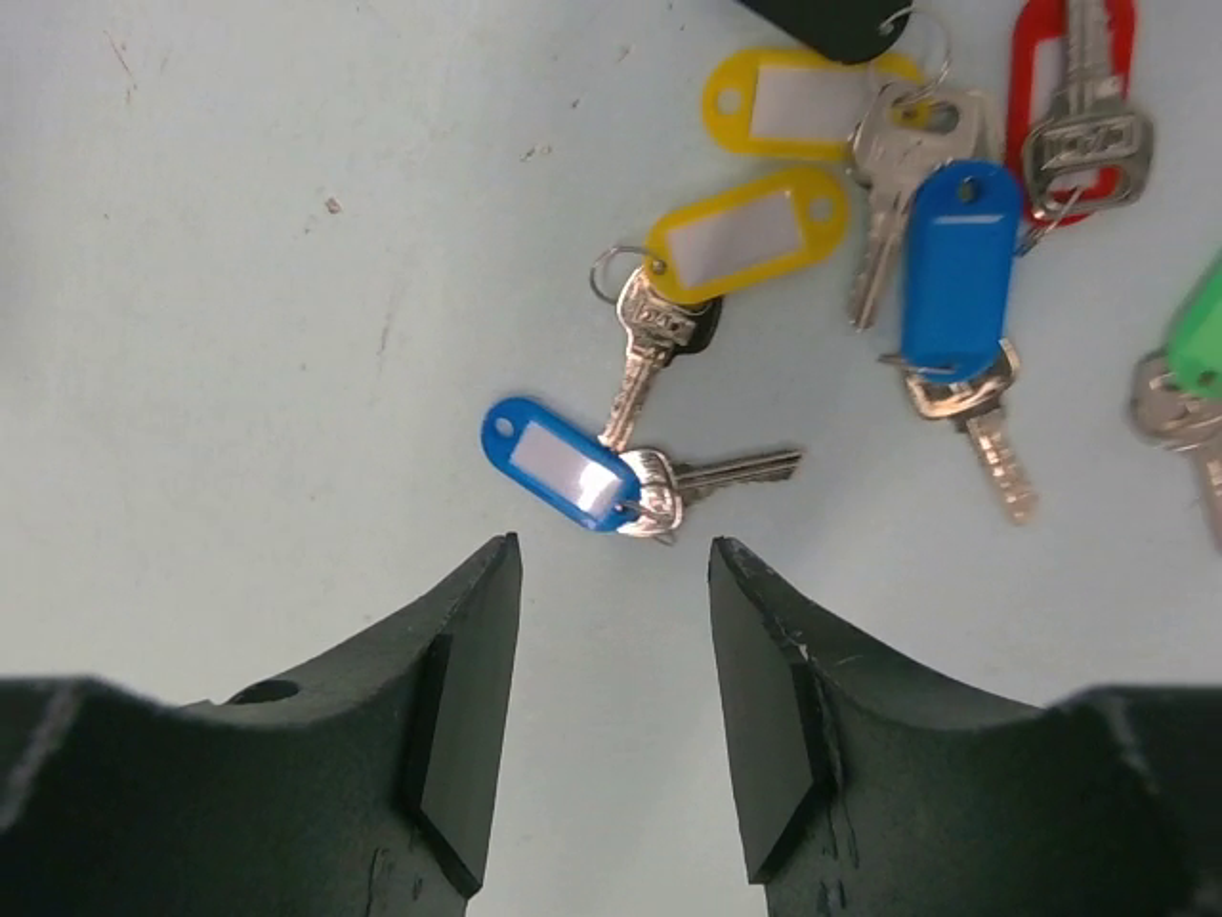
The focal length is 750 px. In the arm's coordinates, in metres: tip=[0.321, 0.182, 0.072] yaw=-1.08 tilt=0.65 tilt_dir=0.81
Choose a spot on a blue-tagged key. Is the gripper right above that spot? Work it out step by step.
Blue-tagged key: pixel (531, 444)
Going straight down, the gripper lands at: (663, 470)
Offset right in the image ≈ -0.037 m
Offset up in the image ≈ 0.006 m
Image right, in the arm's axes = (cos(yaw), sin(yaw)) = (cos(-1.08), sin(-1.08)) = (0.471, -0.882)
Image up, in the arm's axes = (-sin(yaw), cos(yaw)) = (0.882, 0.471)
Move = offset right × image right + offset up × image up = -0.037 × (0.471, -0.882) + 0.006 × (0.882, 0.471) = (-0.012, 0.035) m
Target = tip + move = (0.321, 0.182) + (-0.012, 0.035) = (0.309, 0.217) m
Distance to move = √((-0.012)² + 0.035²) = 0.037 m
Lined up (within 0.02 m)? 0.037 ≥ 0.02, so no
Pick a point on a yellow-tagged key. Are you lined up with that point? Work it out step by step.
Yellow-tagged key: pixel (778, 224)
Going straight down, the gripper lands at: (663, 470)
Offset right in the image ≈ 0.028 m
Offset up in the image ≈ 0.062 m
Image right, in the arm's axes = (cos(yaw), sin(yaw)) = (cos(-1.08), sin(-1.08)) = (0.471, -0.882)
Image up, in the arm's axes = (-sin(yaw), cos(yaw)) = (0.882, 0.471)
Move = offset right × image right + offset up × image up = 0.028 × (0.471, -0.882) + 0.062 × (0.882, 0.471) = (0.068, 0.005) m
Target = tip + move = (0.321, 0.182) + (0.068, 0.005) = (0.389, 0.187) m
Distance to move = √(0.068² + 0.005²) = 0.068 m
Lined up (within 0.02 m)? 0.068 ≥ 0.02, so no
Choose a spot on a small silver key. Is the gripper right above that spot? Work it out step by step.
Small silver key: pixel (1093, 128)
Going straight down, the gripper lands at: (663, 470)
Offset right in the image ≈ 0.091 m
Offset up in the image ≈ 0.082 m
Image right, in the arm's axes = (cos(yaw), sin(yaw)) = (cos(-1.08), sin(-1.08)) = (0.471, -0.882)
Image up, in the arm's axes = (-sin(yaw), cos(yaw)) = (0.882, 0.471)
Move = offset right × image right + offset up × image up = 0.091 × (0.471, -0.882) + 0.082 × (0.882, 0.471) = (0.115, -0.042) m
Target = tip + move = (0.321, 0.182) + (0.115, -0.042) = (0.436, 0.140) m
Distance to move = √(0.115² + (-0.042)²) = 0.122 m
Lined up (within 0.02 m)? 0.122 ≥ 0.02, so no
